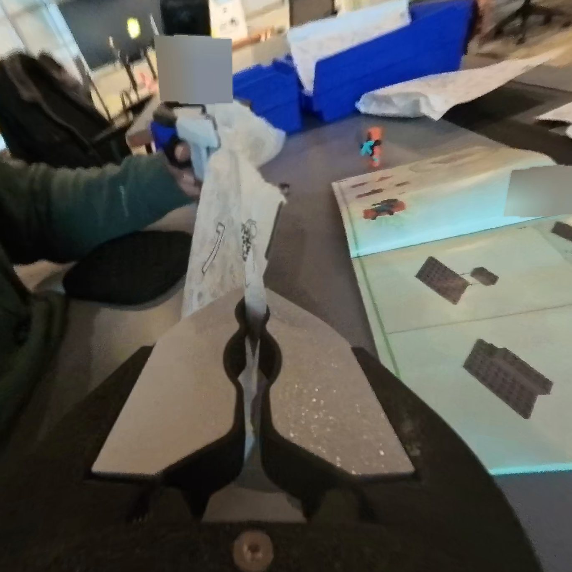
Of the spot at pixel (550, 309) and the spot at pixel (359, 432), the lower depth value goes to the spot at pixel (359, 432).
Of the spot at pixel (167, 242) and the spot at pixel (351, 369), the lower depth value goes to the spot at pixel (351, 369).
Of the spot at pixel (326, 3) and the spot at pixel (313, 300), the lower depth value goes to the spot at pixel (313, 300).
